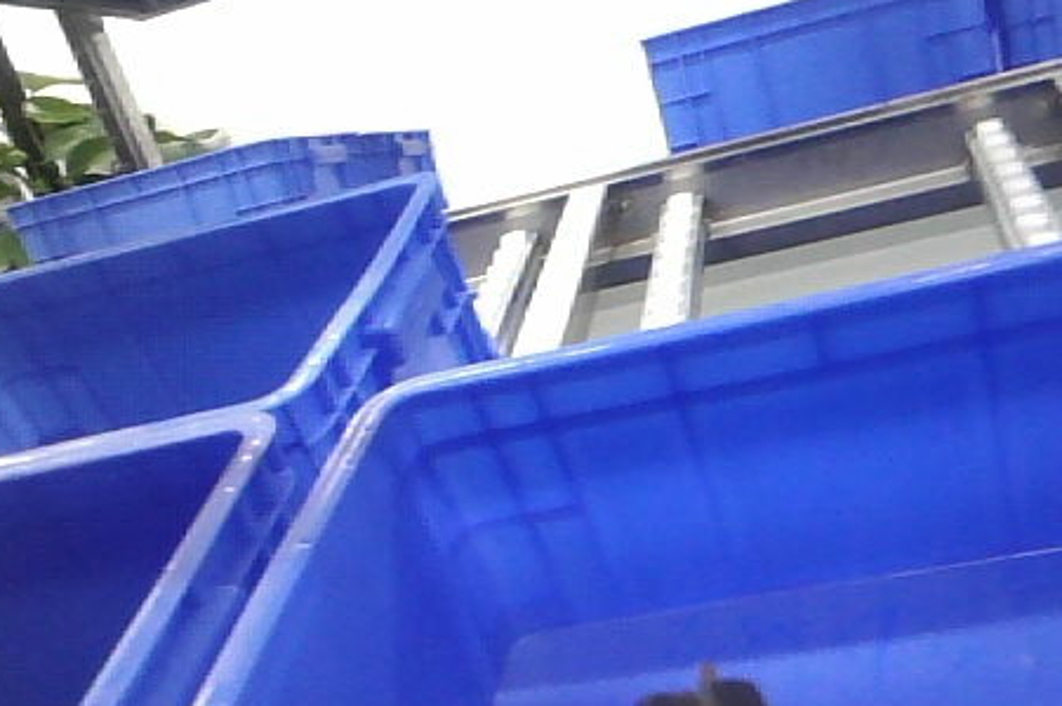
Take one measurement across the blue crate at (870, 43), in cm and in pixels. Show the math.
Physical size ≈ 41.8 cm
Edges: (657, 98), (983, 13)
Size in pixels = √((983 − 657)² + (98 − 13)²) = 337 px
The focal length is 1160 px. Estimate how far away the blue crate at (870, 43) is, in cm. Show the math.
Distance from the camera = focal length × physical size / size in pixels = 1160 × 41.8 / 337 = 143.9 cm
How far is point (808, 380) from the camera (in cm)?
52.4
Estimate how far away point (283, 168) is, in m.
1.62
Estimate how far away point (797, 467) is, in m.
0.55
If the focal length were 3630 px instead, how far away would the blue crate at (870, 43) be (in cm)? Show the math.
Distance from the camera = focal length × physical size / size in pixels = 3630 × 41.8 / 337 = 450.2 cm
